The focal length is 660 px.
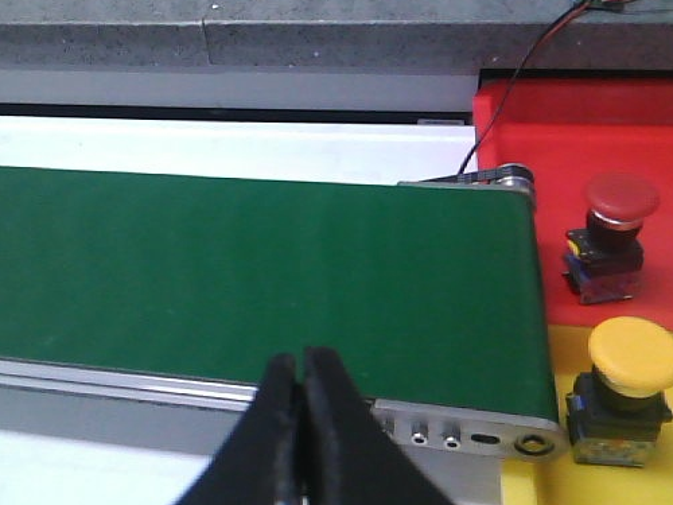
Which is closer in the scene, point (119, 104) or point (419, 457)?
point (419, 457)

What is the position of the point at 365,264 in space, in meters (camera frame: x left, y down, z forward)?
(-0.016, 0.007, 0.362)

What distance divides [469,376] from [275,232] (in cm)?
13.9

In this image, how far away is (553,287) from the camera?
0.433 meters

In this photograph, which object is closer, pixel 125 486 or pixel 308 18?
pixel 125 486

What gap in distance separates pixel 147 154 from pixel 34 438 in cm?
27.5

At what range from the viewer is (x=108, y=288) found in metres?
0.356

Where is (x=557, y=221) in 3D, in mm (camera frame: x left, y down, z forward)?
(-154, -22, 475)

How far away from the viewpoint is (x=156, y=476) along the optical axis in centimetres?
35.6

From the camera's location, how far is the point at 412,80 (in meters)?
0.555

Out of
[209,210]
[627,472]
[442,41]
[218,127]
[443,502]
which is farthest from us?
[218,127]

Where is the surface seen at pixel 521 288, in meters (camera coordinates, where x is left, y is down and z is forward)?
(-0.093, 0.018, 0.344)

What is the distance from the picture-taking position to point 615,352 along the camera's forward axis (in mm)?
302

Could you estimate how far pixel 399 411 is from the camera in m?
0.297

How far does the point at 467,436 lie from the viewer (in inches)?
11.73

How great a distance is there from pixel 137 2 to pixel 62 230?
268 millimetres

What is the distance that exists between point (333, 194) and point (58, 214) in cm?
17.0

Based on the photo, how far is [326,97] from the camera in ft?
1.901

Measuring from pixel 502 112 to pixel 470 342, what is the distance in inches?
11.42

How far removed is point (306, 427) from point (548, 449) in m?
0.233

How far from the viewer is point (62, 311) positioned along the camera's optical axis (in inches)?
13.55

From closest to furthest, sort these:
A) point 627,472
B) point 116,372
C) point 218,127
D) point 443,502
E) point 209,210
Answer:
point 443,502 < point 116,372 < point 627,472 < point 209,210 < point 218,127

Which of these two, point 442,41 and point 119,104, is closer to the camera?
point 442,41
